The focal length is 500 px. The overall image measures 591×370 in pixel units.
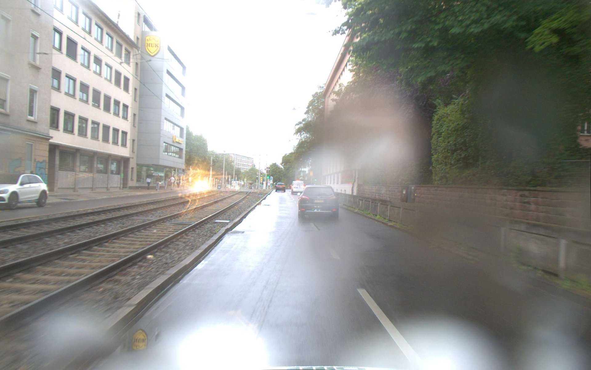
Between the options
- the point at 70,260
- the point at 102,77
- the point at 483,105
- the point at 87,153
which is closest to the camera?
the point at 70,260

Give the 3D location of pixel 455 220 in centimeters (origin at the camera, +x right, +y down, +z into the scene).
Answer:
(400, 94, 1281)

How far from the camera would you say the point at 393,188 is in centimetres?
2879

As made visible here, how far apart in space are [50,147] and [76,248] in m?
33.4

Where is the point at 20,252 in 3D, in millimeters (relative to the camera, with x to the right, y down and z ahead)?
(-5449, 1298, 9690)

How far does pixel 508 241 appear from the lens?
9.80m

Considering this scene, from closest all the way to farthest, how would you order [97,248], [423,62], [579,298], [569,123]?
[579,298] → [97,248] → [569,123] → [423,62]

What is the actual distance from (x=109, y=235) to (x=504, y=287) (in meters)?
9.24

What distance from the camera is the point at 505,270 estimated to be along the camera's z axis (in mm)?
9140

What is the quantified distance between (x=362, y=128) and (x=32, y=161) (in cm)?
2215

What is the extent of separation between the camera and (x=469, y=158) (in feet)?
65.2

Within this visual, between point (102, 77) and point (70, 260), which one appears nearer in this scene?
point (70, 260)

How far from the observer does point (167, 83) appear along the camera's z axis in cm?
6572

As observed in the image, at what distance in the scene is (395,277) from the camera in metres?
8.26

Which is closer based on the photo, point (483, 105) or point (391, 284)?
point (391, 284)

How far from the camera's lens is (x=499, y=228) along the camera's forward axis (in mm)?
10239

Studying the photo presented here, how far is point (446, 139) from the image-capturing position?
819 inches

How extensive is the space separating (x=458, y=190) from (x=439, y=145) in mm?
3919

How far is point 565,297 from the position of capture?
6974mm

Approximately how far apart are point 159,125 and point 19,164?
3259 centimetres

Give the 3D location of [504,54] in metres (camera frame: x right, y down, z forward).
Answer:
(5.12, -3.04, 12.44)

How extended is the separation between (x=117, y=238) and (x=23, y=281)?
17.1ft

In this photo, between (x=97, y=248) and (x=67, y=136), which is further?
(x=67, y=136)
